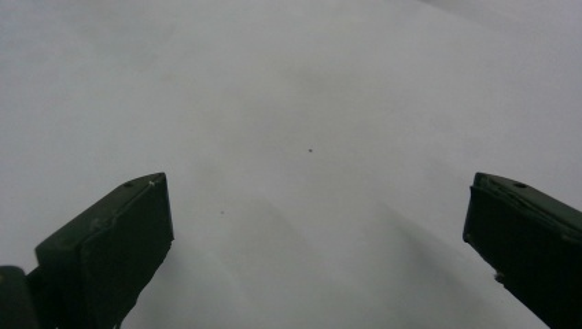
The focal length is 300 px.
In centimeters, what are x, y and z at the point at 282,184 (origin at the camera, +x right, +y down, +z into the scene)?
(-0.4, 0.9, 12.6)

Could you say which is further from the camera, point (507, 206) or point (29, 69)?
point (29, 69)

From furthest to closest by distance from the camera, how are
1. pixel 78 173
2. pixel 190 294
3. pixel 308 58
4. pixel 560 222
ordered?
pixel 308 58 > pixel 78 173 > pixel 190 294 > pixel 560 222

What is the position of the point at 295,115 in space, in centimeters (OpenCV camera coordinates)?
(0.3, -2.3, 14.2)

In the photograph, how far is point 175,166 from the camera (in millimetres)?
131

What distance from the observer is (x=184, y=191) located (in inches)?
4.92

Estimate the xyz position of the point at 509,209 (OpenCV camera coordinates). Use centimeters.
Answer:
(5.2, 1.1, 7.0)

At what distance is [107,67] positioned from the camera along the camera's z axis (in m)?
0.159

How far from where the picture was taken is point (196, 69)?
15.7cm

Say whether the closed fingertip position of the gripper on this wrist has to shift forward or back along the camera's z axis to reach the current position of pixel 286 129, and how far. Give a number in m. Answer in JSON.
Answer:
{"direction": "forward", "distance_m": 0.026}

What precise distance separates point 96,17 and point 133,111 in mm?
83

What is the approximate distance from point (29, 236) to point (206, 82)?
9.9 centimetres

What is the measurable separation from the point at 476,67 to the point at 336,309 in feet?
0.453

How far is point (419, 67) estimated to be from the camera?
15.4cm

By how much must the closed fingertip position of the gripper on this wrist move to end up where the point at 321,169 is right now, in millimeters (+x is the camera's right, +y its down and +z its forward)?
(5, -4, 16)

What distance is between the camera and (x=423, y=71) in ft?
0.501

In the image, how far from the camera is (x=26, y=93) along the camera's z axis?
0.152 metres

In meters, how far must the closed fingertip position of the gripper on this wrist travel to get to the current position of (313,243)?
0.024

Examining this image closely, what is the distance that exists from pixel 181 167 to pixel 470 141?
12.9 centimetres

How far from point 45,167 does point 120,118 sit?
0.123 feet

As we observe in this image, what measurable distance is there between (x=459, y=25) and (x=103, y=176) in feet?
0.658

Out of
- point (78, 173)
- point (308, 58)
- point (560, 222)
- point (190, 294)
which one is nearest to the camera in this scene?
point (560, 222)

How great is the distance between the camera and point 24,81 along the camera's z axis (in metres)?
0.156

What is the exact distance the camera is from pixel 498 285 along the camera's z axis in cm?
10.6

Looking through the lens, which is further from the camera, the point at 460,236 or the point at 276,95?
the point at 276,95

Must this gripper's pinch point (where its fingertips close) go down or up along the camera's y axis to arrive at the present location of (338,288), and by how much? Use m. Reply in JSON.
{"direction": "down", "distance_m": 0.038}

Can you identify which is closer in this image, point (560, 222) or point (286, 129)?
point (560, 222)
